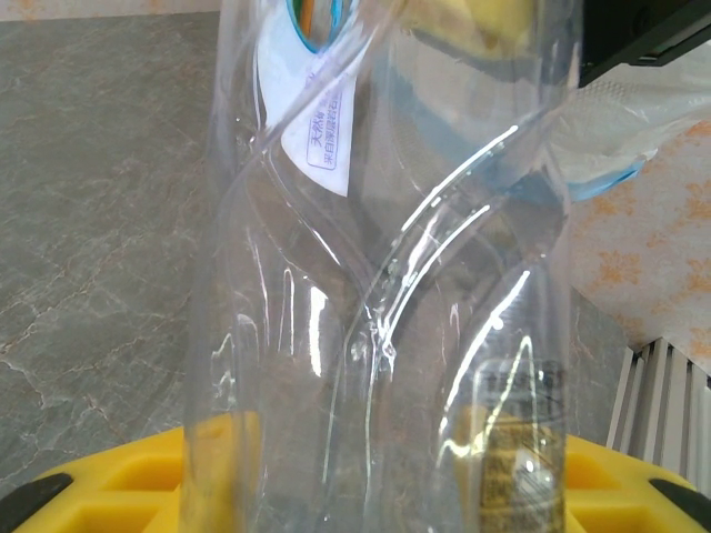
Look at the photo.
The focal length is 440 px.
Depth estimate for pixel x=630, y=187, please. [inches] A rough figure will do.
I'd estimate 20 inches.
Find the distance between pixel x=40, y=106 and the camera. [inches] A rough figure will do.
Pixel x=40, y=106 sits about 15 inches away.
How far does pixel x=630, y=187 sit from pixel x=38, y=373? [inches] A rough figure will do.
~24 inches
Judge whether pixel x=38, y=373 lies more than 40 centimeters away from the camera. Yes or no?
no
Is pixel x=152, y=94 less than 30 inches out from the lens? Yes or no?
yes
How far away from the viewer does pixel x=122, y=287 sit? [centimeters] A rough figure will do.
Depth: 31 centimeters.
